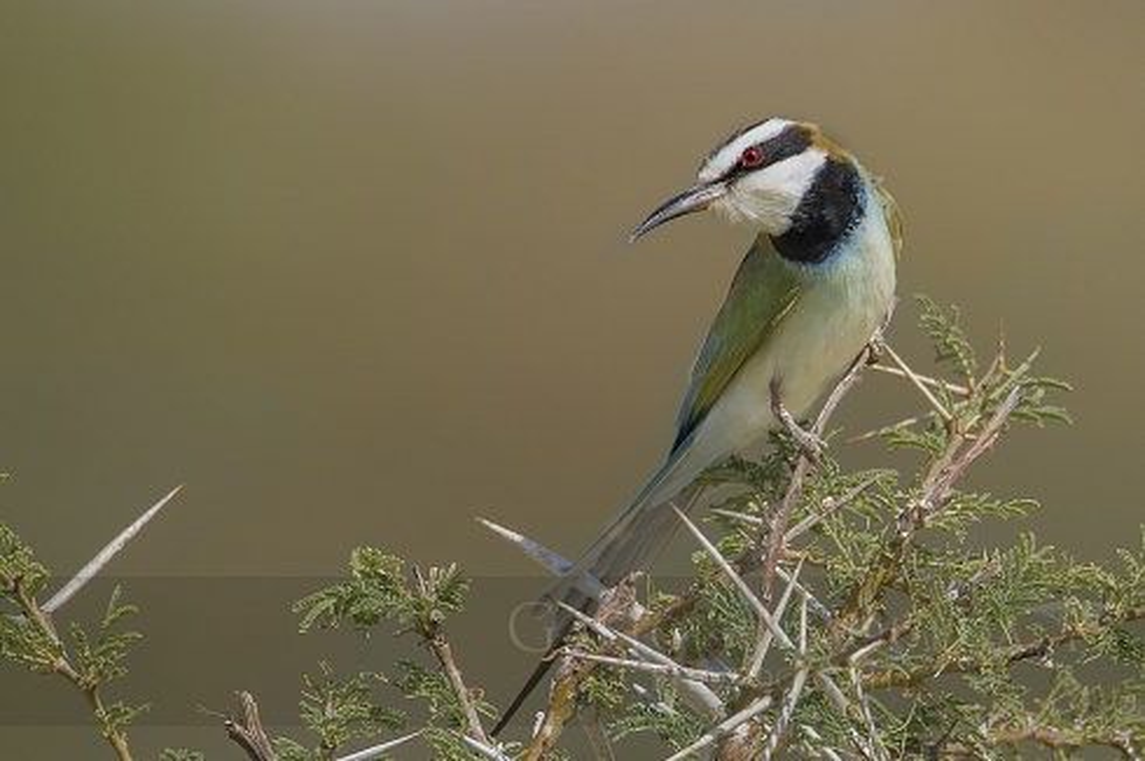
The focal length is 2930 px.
Q: Which object lies further away from the lens, the bird near (758, 325) or the point at (847, 603)?
A: bird near (758, 325)
Q: What is the distance between the camera and the point at (826, 171)? Use inches.
A: 31.2
Q: Range to the point at (347, 598)? Use inches.
A: 24.0
